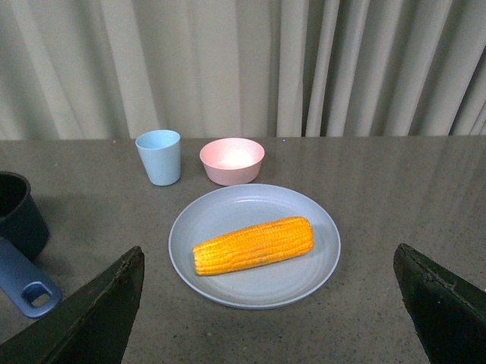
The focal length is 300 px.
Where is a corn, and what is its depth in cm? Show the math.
Pixel: (272, 242)
Edge pixels: (195, 260), (312, 232)
Span in pixels = sqrt((312 - 195)**2 + (260 - 232)**2) = 120 px
Physical span ~ 14.9 cm
Distance from the camera = focal length * physical span / span in pixels = 300 * 14.9 / 120 = 37.2 cm
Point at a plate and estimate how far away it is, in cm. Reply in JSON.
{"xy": [228, 208], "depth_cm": 47.9}
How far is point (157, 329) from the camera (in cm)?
32.4
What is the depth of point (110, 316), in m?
0.078
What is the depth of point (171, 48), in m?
0.628
